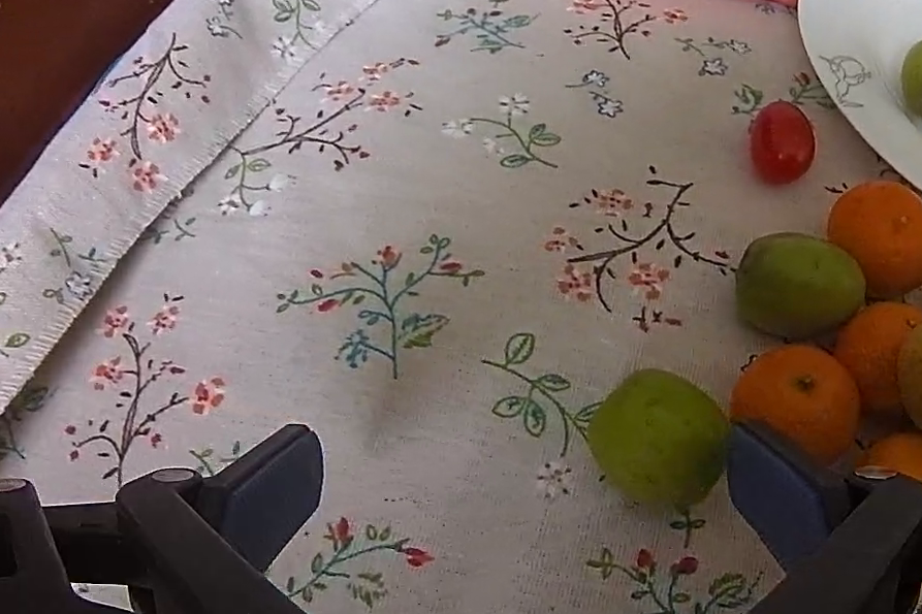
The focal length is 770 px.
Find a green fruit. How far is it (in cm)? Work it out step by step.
Location: (658, 431)
Opposite edges: (621, 492), (699, 389)
Size in the image = √((699 - 621)² + (492 - 389)²) = 129 px
Actual size ≈ 2.8 cm
Distance = focal length · actual size / size in the image = 770 · 2.8 / 129 = 16.7 cm
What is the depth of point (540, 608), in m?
0.161
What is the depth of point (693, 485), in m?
0.159
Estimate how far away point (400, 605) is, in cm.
16.1
